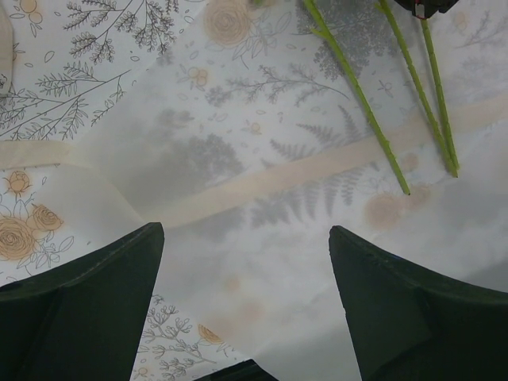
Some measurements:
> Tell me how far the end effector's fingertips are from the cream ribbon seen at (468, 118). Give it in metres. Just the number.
0.288
